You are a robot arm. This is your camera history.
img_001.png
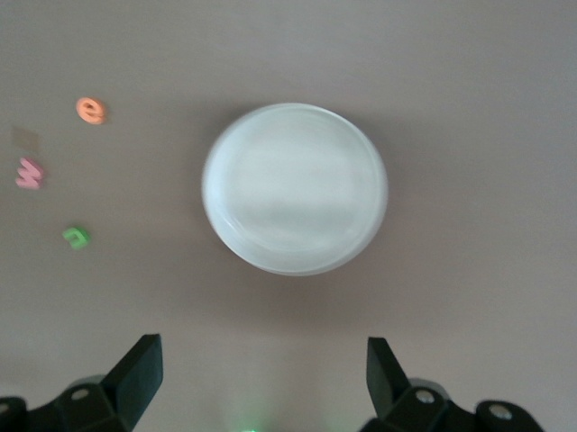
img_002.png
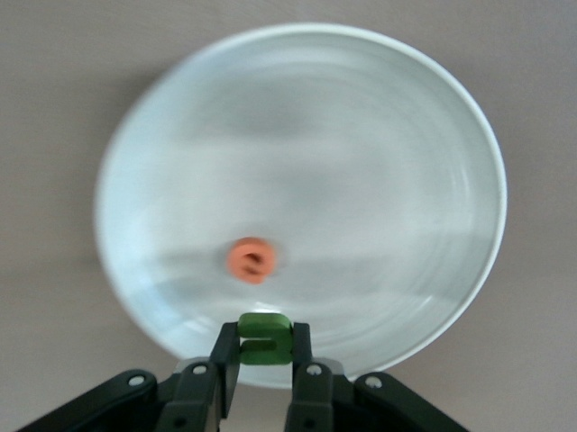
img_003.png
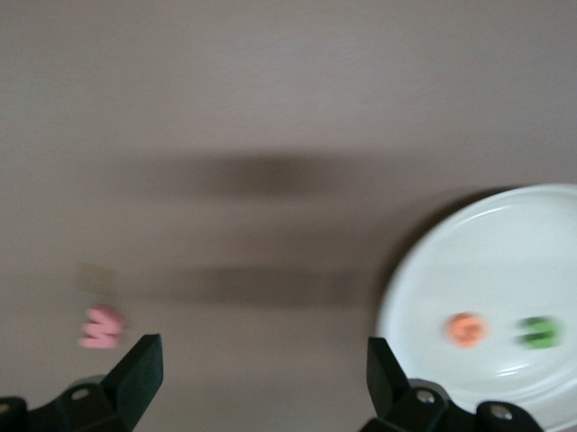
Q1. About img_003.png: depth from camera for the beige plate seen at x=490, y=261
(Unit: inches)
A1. Estimated at 10.0 in.

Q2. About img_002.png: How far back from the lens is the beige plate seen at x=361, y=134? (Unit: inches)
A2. I'd say 6.7 in.

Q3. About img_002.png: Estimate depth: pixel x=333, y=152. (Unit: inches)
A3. Close to 6.9 in.

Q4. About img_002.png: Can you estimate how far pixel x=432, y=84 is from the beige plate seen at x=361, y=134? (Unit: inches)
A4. 1.5 in or so.

